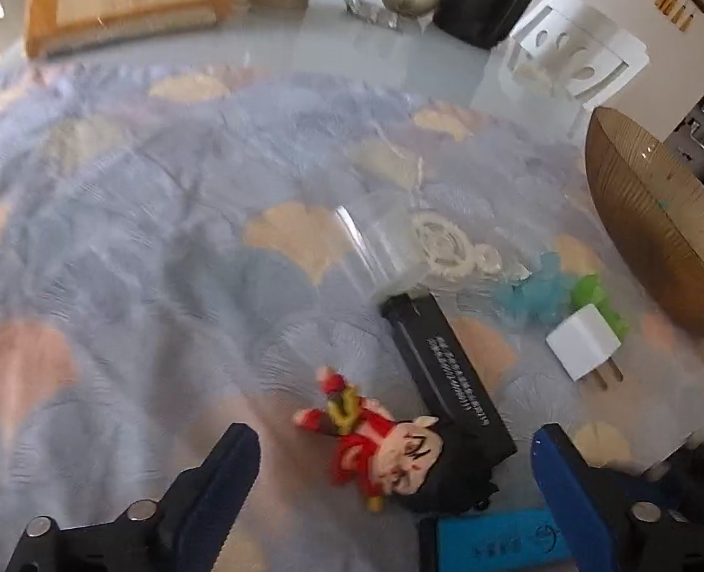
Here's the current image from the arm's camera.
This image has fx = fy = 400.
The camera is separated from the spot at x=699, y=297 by 18.9 cm.
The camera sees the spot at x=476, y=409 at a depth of 14.6 cm.
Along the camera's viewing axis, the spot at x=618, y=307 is 23.6 cm out.
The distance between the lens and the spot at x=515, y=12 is 45.6 cm.
